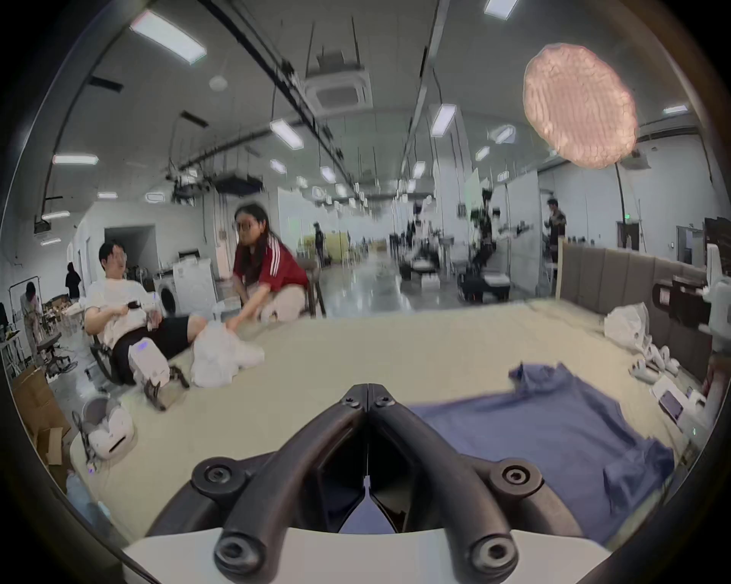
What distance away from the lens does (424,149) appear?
571.4cm

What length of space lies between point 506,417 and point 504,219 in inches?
146.23

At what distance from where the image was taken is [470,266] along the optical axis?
8.642ft

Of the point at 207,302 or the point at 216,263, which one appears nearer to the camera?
the point at 207,302

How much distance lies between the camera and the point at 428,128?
5.179 meters

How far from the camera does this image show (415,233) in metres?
3.971

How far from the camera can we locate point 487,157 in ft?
18.324

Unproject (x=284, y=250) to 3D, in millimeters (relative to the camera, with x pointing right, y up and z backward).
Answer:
(-532, 275, -1326)

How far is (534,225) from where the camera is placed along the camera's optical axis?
2.206 metres

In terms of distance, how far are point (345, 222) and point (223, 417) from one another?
7.328m

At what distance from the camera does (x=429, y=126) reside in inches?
200.94

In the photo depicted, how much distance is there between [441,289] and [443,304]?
29.31 inches

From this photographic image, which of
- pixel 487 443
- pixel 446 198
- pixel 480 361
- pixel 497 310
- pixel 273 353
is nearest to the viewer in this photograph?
pixel 487 443

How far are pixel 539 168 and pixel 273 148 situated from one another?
30.896 ft

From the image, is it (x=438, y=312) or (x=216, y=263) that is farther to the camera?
(x=216, y=263)

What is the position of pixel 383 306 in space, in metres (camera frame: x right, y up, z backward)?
(0.234, -0.182, -2.839)

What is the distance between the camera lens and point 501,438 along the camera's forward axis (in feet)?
0.968

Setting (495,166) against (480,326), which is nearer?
(480,326)

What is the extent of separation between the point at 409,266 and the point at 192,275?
3.509 meters

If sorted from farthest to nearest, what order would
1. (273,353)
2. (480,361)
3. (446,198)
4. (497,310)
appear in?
(446,198), (497,310), (273,353), (480,361)

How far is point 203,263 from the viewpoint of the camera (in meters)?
2.020

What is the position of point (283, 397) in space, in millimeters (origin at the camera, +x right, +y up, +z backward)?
(-207, -265, -475)

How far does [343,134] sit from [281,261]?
6.555 m
